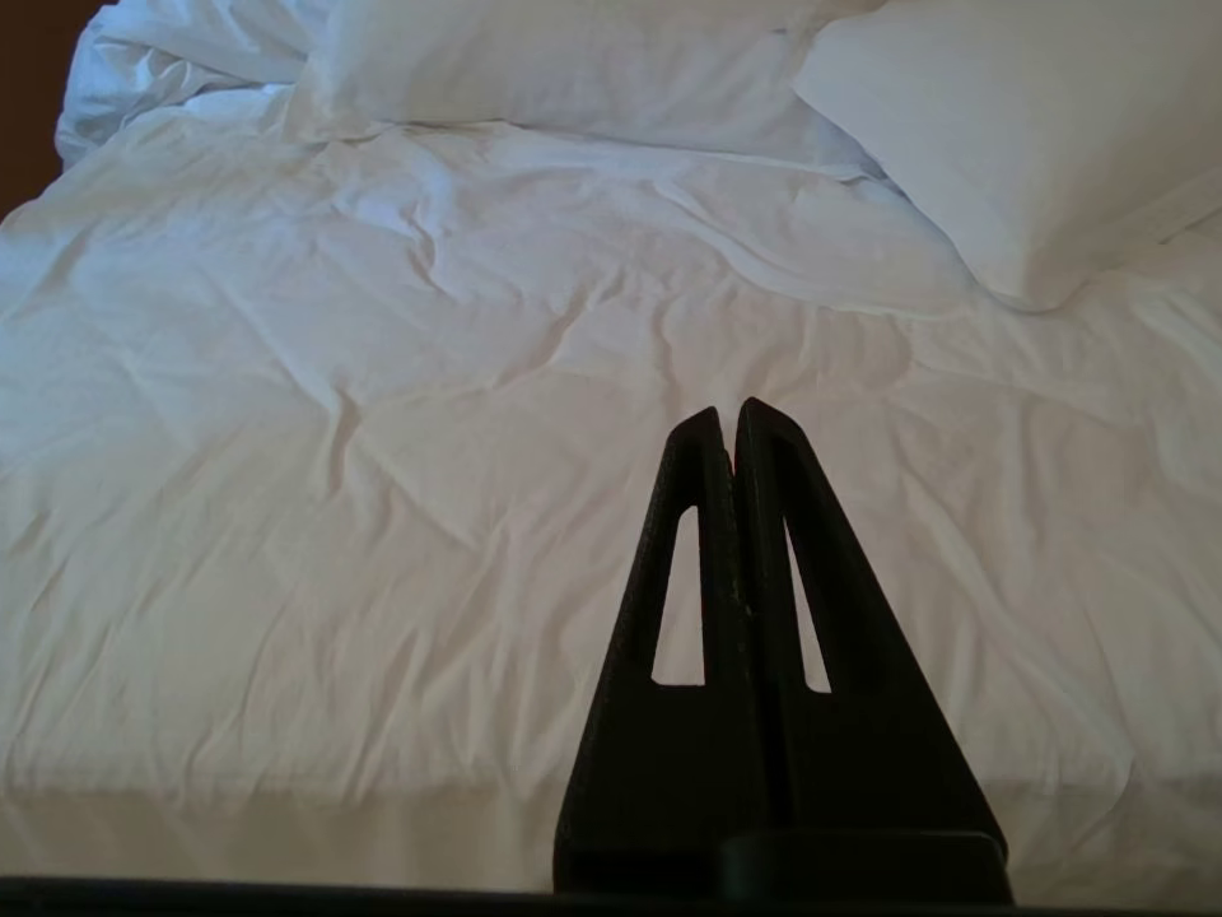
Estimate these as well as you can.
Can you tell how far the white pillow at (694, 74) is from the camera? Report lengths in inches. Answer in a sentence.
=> The depth of the white pillow at (694, 74) is 37.9 inches.
